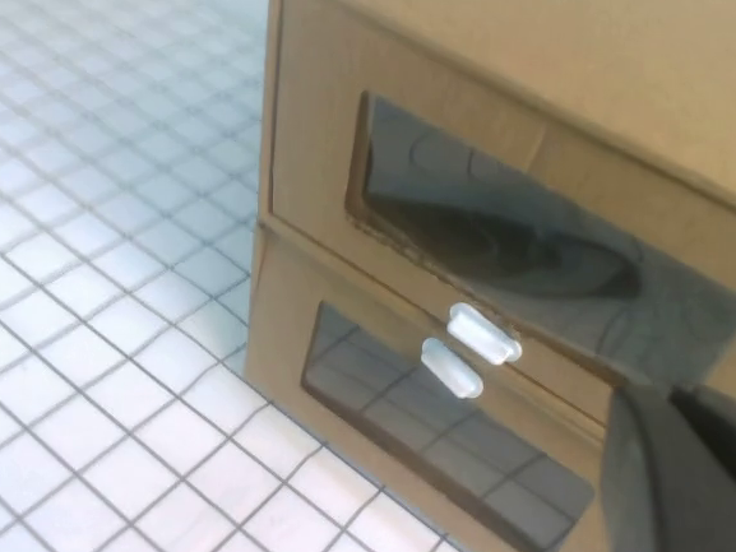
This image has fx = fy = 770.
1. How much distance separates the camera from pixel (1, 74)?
Approx. 75.2 cm.
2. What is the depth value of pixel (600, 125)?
Approx. 28.6 cm.
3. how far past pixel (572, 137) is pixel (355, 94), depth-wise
Approx. 5.2 cm.
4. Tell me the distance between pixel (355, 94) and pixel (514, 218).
Approx. 9.0 cm.
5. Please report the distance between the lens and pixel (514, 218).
Approx. 33.1 cm.
